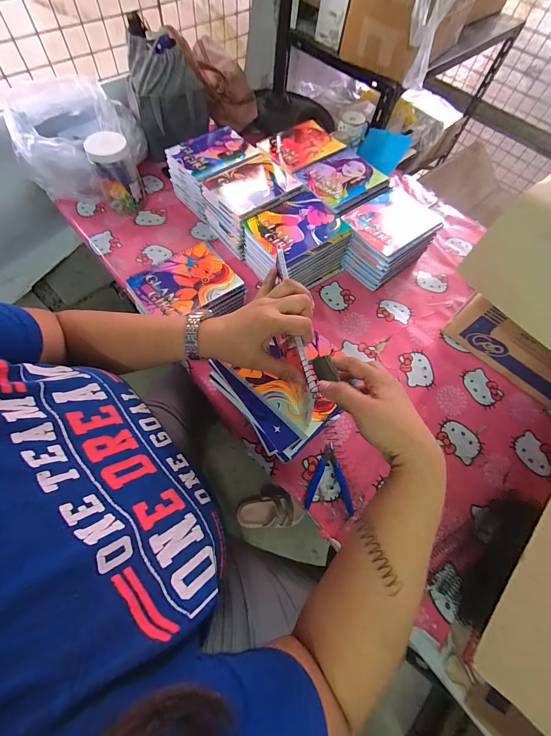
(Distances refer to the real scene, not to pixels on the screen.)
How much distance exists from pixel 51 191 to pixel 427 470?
1.044m

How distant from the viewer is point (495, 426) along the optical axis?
629mm

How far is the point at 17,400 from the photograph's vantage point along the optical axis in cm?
22.6

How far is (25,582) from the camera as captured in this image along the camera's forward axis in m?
0.155

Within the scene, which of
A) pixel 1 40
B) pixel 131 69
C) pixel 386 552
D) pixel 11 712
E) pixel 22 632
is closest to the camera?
pixel 11 712

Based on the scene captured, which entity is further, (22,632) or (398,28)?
(398,28)

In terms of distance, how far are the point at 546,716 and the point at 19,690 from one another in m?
0.386

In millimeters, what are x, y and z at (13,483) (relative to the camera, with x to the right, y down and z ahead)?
(-172, 76, 189)

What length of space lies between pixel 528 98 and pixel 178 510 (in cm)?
200.6

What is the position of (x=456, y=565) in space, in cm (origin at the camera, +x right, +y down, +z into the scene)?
(29.5, 32.6, 51.1)

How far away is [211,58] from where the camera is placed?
2.922 ft

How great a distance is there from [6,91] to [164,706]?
1109 millimetres

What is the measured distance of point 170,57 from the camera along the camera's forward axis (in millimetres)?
735

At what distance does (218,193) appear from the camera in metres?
0.706

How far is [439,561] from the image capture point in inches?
20.05

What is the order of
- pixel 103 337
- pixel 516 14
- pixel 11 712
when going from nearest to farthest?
pixel 11 712 → pixel 103 337 → pixel 516 14

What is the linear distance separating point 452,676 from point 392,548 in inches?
14.82

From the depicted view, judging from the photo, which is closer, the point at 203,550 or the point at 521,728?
the point at 203,550

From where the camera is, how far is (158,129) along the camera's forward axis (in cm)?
80.3

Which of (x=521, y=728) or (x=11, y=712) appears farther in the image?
(x=521, y=728)

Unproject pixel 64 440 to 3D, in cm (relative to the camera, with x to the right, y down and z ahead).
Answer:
(-17.4, 5.9, 23.8)

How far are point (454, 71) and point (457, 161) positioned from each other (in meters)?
0.373

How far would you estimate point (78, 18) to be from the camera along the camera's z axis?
0.708m
